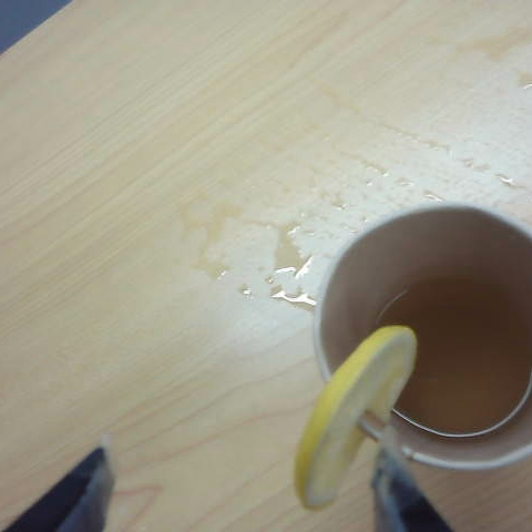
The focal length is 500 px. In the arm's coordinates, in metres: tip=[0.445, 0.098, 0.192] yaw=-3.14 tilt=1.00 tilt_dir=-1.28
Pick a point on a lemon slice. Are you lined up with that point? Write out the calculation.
Lemon slice: at (354, 427)
Going straight down, the gripper lands at: (298, 476)
Error right in the picture ~ 0.009 m
Error up in the picture ~ 0.013 m
Picture right, in the arm's axes = (cos(yaw), sin(yaw)) = (cos(-3.14), sin(-3.14)) = (-1.000, -0.002)
Picture up, in the arm's axes = (-sin(yaw), cos(yaw)) = (0.002, -1.000)
Move = error right * picture right + error up * picture up = 0.009 * (-1.000, -0.002) + 0.013 * (0.002, -1.000) = (-0.009, -0.013) m
Target = tip + move = (0.445, 0.098) + (-0.009, -0.013) = (0.436, 0.085) m
Length of the move = sqrt((-0.009)**2 + (-0.013)**2) = 0.016 m
Lined up (within 0.02 m)? 0.016 < 0.02, so yes
